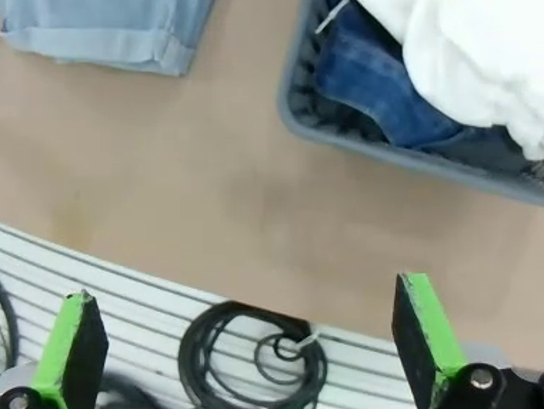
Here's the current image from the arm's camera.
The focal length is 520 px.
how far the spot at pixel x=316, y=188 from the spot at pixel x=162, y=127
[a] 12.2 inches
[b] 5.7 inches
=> [b] 5.7 inches
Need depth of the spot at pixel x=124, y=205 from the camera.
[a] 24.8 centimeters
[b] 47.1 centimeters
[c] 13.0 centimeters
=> [b] 47.1 centimeters
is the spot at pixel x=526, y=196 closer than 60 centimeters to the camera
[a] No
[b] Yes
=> [b] Yes
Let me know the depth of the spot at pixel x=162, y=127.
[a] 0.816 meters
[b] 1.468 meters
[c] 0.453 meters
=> [c] 0.453 meters
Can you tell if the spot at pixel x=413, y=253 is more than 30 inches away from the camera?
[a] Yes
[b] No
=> [b] No
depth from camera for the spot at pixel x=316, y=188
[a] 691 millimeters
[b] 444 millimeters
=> [b] 444 millimeters
